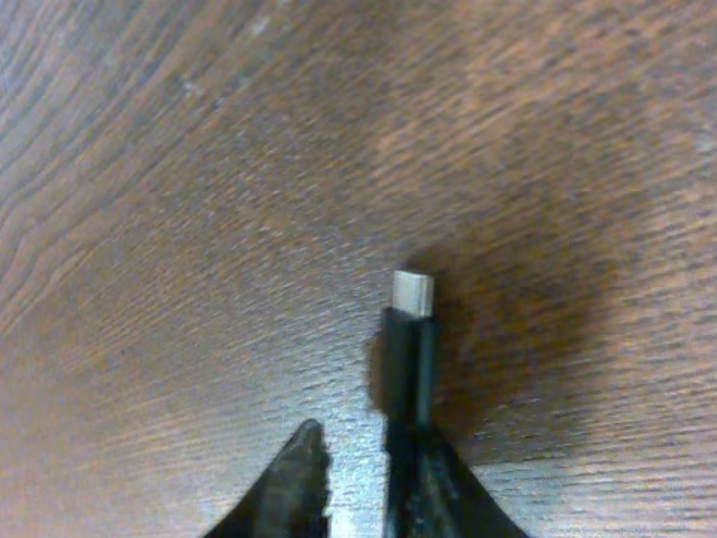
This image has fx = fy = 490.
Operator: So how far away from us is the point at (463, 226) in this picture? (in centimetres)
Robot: About 8.0 centimetres
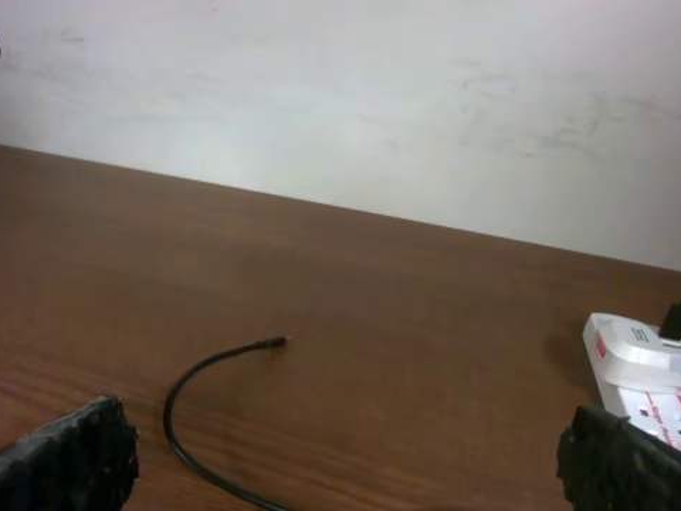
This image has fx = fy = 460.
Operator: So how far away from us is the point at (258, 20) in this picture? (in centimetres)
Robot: About 56.3 centimetres
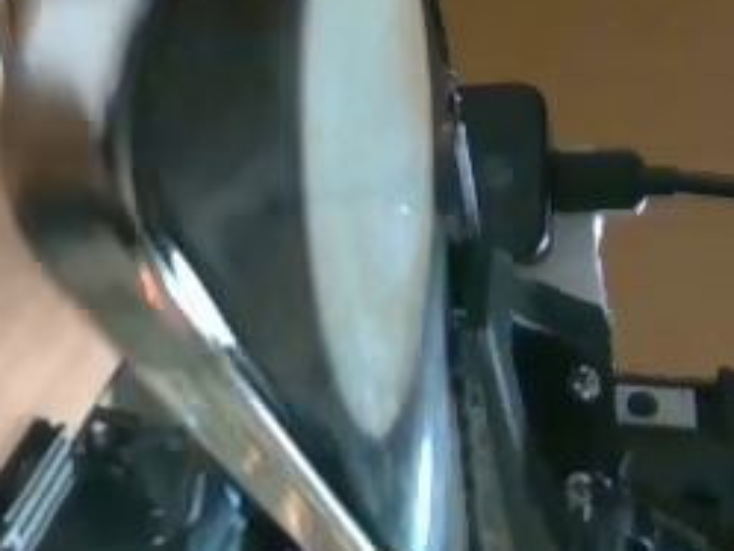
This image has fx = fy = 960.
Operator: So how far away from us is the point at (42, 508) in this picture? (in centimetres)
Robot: About 67.6 centimetres
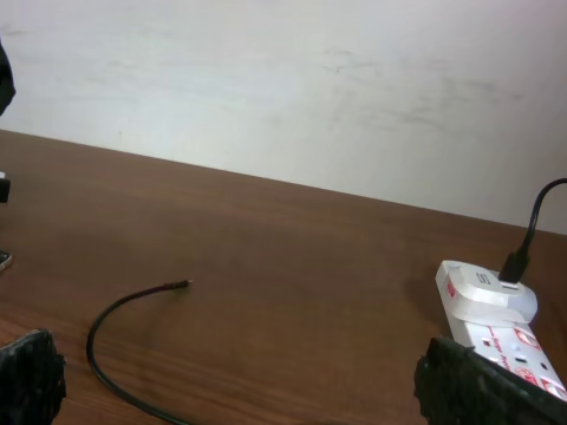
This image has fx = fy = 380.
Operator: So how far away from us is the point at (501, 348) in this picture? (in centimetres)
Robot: About 33.4 centimetres
